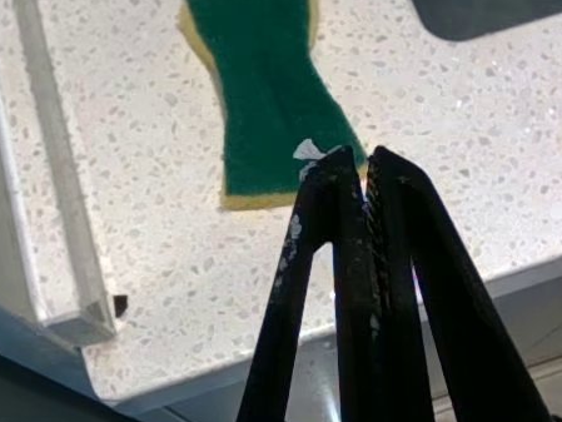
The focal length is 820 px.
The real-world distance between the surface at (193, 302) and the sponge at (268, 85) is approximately 8.8 centimeters.
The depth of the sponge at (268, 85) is 31.9 centimeters.
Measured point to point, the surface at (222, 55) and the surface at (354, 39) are 5.4 centimeters apart.
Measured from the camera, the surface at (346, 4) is 34.0 centimeters away.
